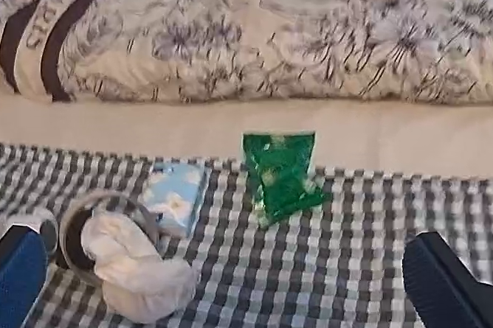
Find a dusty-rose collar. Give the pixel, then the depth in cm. dusty-rose collar not found
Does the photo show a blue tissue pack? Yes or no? yes
